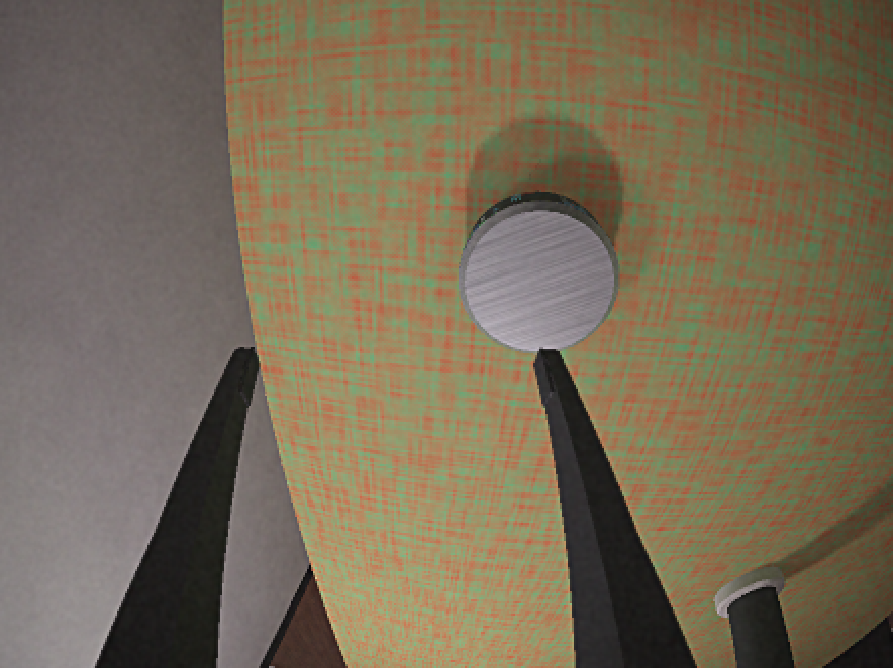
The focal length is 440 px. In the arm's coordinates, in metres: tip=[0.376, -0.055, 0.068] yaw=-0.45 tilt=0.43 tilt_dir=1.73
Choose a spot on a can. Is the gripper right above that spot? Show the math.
Can: pixel (538, 273)
Where the gripper would land: (458, 227)
Error right in the image ≈ 0.045 m
Error up in the image ≈ -0.009 m
Image right, in the arm's axes = (cos(yaw), sin(yaw)) = (cos(-0.45), sin(-0.45)) = (0.900, -0.435)
Image up, in the arm's axes = (-sin(yaw), cos(yaw)) = (0.435, 0.900)
Move = error right × image right + error up × image up = 0.045 × (0.900, -0.435) + (-0.009) × (0.435, 0.900) = (0.037, -0.028) m
New position = tip + move = (0.376, -0.055) + (0.037, -0.028) = (0.413, -0.083) m
Distance to move = √(0.037² + (-0.028)²) = 0.046 m
Lined up (within 0.02 m)? 0.046 ≥ 0.02, so no
